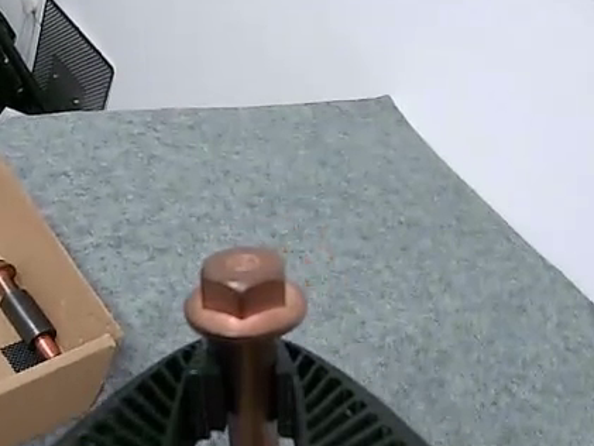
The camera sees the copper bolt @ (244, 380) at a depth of 12 cm.
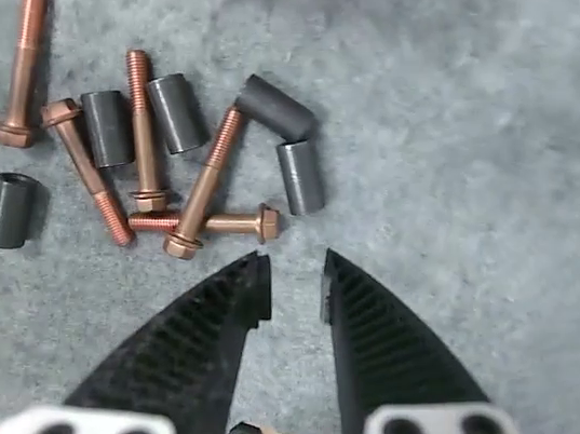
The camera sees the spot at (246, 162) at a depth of 24 cm.
